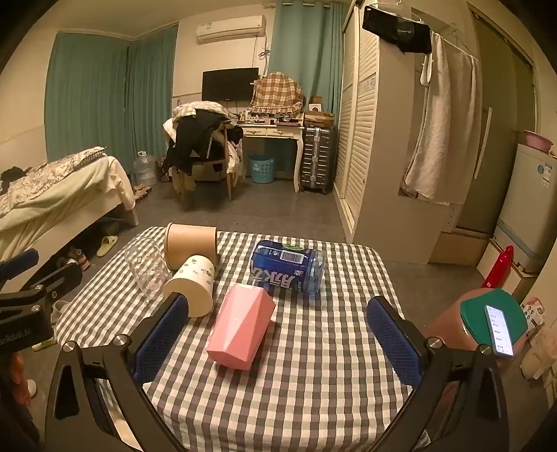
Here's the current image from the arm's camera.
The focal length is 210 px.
| spatial distance the spot at pixel column 412, row 205 to the spot at pixel column 373, row 142 (metres) | 0.424 |
| distance to the spot at pixel column 401, row 305 minus distance to the spot at pixel column 388, row 326 (metres) | 0.861 |
| the spot at pixel column 275, row 114 camera depth (metres) | 2.091 |
| range to the spot at pixel column 412, row 205 (metres) | 1.039 |
| direct distance the spot at pixel column 388, row 326–the spot at pixel column 275, row 114 (metres) | 2.417 |
| camera depth of the spot at pixel column 224, row 253 (metres) | 0.417 |
| the spot at pixel column 373, row 142 depth from viewpoint (metres) | 0.927 |
